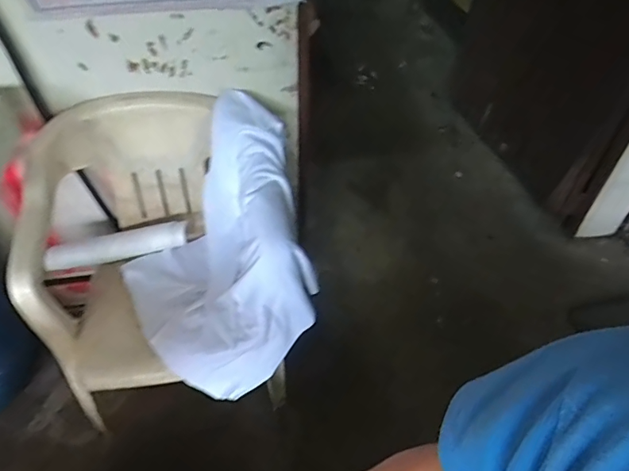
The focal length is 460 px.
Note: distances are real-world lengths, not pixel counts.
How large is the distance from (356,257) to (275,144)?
765mm

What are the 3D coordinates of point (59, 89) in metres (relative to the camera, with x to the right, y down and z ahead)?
(-0.583, -0.334, 1.043)

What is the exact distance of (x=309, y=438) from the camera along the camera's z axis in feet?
4.523

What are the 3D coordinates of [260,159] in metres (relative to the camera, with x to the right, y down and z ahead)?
(-0.127, -0.180, 1.080)

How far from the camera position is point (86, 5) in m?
0.919

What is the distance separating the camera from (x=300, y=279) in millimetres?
1004

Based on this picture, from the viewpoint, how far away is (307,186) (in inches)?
72.97

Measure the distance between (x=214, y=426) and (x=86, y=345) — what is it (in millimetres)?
477

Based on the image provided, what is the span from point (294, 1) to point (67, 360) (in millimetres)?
918

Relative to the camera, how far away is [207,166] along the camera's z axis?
1.158 meters

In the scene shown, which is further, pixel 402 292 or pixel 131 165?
pixel 402 292

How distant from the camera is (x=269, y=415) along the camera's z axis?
4.557 feet

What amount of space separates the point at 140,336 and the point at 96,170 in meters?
0.441

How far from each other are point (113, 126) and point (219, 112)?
0.250 m

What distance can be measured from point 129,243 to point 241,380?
45.8 cm

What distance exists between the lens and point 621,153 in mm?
1549

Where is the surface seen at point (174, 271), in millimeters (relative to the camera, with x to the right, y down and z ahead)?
(-364, 94, 1183)

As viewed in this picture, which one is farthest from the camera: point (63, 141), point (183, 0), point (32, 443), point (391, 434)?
point (391, 434)

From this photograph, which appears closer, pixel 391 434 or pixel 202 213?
pixel 202 213

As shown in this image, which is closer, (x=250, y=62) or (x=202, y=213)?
(x=250, y=62)

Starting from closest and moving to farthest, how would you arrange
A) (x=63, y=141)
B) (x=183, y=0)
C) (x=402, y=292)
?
(x=183, y=0) → (x=63, y=141) → (x=402, y=292)

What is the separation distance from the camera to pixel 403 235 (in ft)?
5.869

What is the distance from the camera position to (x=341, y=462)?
4.477ft
